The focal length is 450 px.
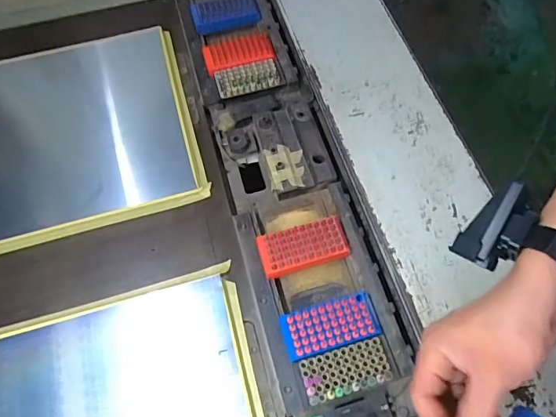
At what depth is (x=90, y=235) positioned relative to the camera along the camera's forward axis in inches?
25.14

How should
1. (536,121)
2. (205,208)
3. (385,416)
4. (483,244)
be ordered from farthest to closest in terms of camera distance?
(536,121) → (205,208) → (385,416) → (483,244)

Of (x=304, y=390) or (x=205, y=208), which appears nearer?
(x=304, y=390)

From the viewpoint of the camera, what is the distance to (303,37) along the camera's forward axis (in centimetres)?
70.9

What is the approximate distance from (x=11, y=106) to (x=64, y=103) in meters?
0.099

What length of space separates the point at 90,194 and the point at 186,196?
613 millimetres

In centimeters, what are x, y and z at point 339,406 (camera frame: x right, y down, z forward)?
(7.2, 23.0, 52.1)

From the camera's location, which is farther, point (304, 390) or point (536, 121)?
point (536, 121)

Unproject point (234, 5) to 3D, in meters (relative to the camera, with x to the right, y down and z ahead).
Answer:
(-0.077, -0.358, 0.803)

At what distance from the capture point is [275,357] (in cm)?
54.7

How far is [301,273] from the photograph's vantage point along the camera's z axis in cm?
61.5

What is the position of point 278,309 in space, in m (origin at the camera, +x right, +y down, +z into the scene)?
(0.000, 0.130, 0.583)

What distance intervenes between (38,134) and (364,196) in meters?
0.791

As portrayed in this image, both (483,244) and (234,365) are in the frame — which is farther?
(234,365)

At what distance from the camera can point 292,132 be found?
27.64 inches

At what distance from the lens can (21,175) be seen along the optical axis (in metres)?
1.048

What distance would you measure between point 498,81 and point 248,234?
59.90 inches

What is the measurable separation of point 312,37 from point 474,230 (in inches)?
18.26

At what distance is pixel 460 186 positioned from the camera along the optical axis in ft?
1.899

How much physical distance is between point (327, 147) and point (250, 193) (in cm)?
13.5

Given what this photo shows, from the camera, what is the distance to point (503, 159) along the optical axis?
5.096 ft

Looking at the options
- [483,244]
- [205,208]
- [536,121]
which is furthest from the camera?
[536,121]

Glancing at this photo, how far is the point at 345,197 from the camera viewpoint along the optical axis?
0.635m
